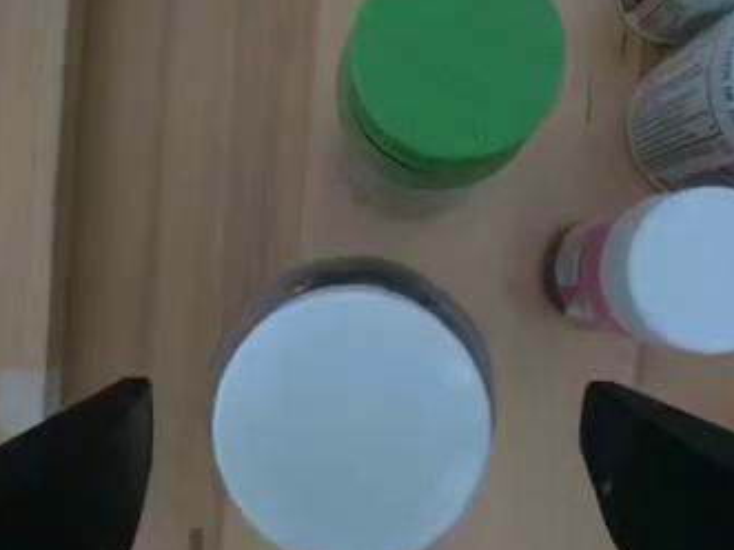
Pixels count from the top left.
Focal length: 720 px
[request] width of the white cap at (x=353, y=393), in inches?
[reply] approx. 1.9in
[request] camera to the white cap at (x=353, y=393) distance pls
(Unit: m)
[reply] approx. 0.123m
